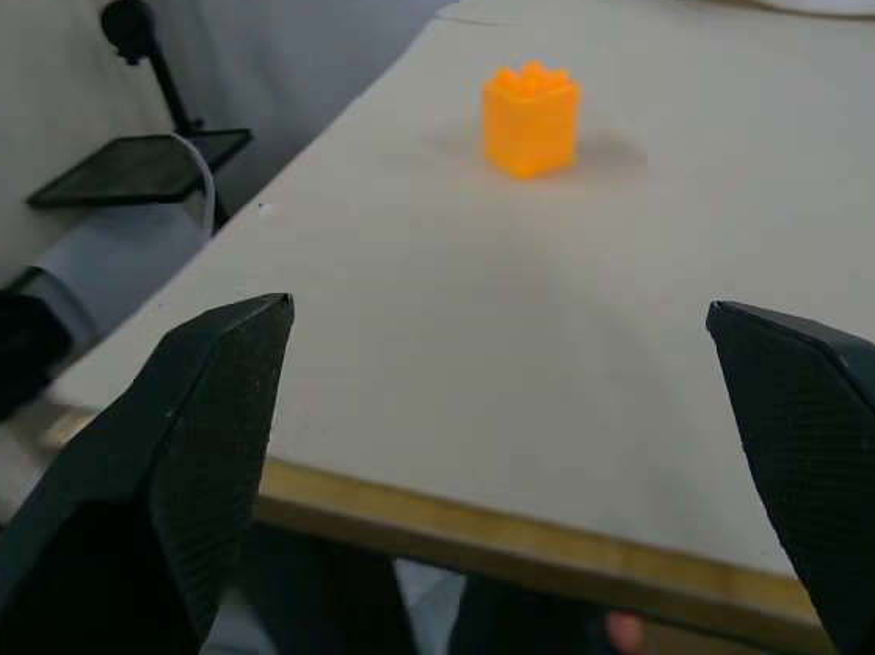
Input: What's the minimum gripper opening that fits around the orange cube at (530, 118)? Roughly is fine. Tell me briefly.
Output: About 5 cm, judging by the image.
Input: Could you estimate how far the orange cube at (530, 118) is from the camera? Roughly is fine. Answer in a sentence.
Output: The camera is 29 cm from the orange cube at (530, 118).
